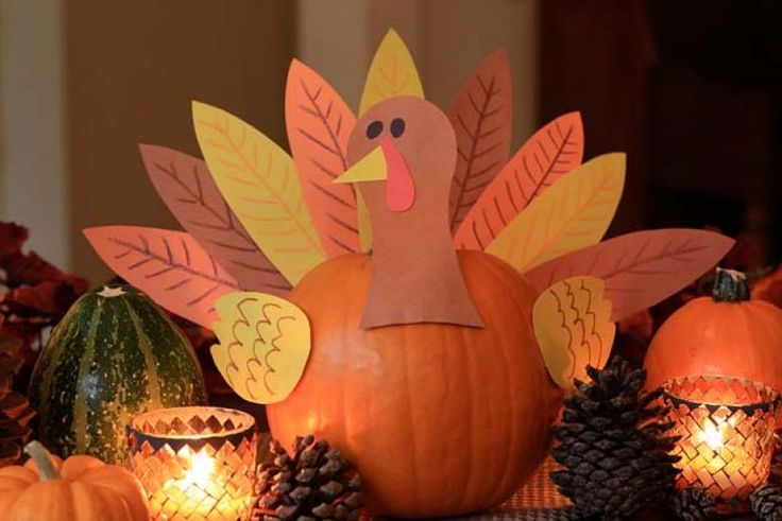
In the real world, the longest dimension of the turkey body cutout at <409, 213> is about 145 millimeters.
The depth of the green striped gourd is 1150 millimeters.
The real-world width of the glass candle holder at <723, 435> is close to 70 millimeters.
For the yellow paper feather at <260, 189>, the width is 52 millimeters.
